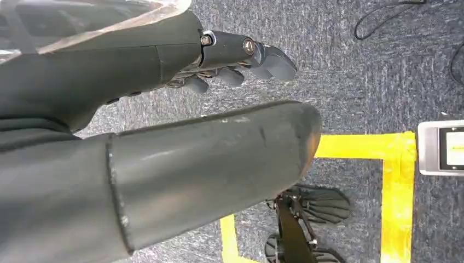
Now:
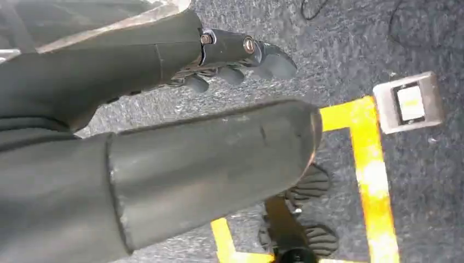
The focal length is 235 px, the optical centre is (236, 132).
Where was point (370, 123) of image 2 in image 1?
[407, 160]
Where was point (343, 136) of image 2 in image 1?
[374, 168]
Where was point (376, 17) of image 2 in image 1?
[438, 49]
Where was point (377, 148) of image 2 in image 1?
[409, 187]
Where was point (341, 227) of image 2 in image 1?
[353, 258]
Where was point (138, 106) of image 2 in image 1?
[166, 96]
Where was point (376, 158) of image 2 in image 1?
[405, 197]
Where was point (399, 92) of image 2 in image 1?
[447, 134]
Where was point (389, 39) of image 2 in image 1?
[448, 76]
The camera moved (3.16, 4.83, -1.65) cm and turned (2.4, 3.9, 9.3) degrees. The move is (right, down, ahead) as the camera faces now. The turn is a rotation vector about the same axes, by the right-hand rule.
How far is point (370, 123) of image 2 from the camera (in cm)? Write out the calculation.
Same point in image 1: (407, 160)
Lens distortion: small
Corrected for the turn = (407, 160) rotated by (-2.4, -3.9, -9.3) degrees = (387, 143)
Shift in y = 143 - 123 = 20 px
Pixels from centre = 143 - 132 = 11 px
Depth = (focal length · move down - pixels from centre · move ahead) / shift = (235 · 4.83 - 11 · (-1.65)) / 20 = (1135.05 - (-18.15)) / 20 = 1153.2 / 20 = 57.7 cm
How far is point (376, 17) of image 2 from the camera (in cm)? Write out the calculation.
Same point in image 1: (438, 49)
Lens distortion: small
Corrected for the turn = (438, 49) rotated by (-2.4, -3.9, -9.3) degrees = (395, 36)
Shift in x = 395 - 376 = 19 px
Pixels from centre = 395 - 236 = 159 px
Depth = (focal length · move right - pixels from centre · move ahead) / shift = (235 · 3.16 - 159 · (-1.65)) / 19 = (742.6 - (-262.35)) / 19 = 1004.95 / 19 = 52.9 cm
